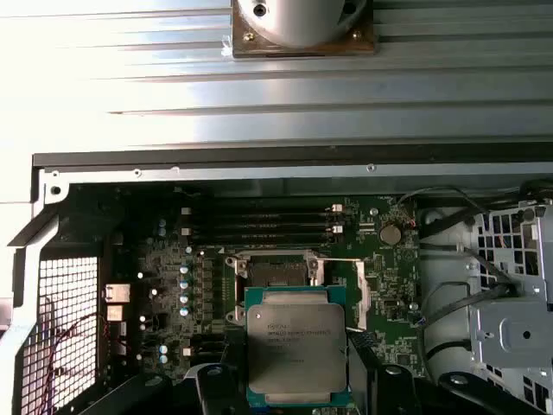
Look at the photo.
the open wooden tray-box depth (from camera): No open wooden tray-box visible
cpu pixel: (298, 347)
